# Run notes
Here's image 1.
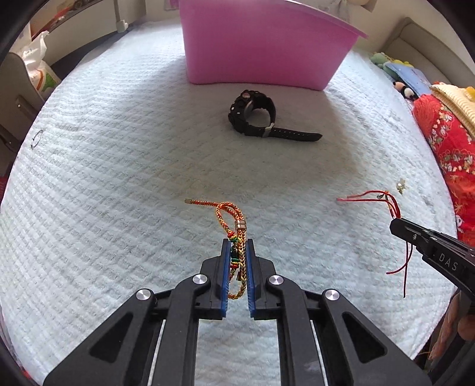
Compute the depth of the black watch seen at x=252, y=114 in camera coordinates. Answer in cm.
25.8 cm
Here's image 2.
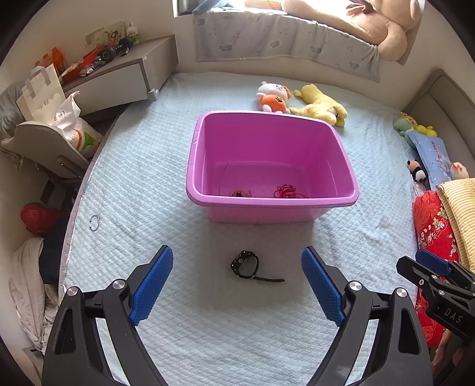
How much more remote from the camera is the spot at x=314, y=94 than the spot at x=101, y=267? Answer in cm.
31.2 cm
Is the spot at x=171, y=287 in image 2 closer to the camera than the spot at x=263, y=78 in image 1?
no
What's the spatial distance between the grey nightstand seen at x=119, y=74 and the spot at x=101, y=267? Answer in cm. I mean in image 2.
70.6 cm
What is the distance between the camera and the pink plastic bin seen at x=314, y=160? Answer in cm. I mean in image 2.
51.4 cm
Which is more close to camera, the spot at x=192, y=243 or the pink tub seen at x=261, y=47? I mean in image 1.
the spot at x=192, y=243
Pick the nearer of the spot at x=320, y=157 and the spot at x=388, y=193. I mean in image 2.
the spot at x=320, y=157
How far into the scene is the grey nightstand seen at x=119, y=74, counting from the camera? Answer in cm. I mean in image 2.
48.3 cm
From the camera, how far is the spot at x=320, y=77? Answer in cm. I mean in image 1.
29.0 cm
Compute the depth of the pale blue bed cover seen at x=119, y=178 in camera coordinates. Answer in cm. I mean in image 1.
19.2 cm
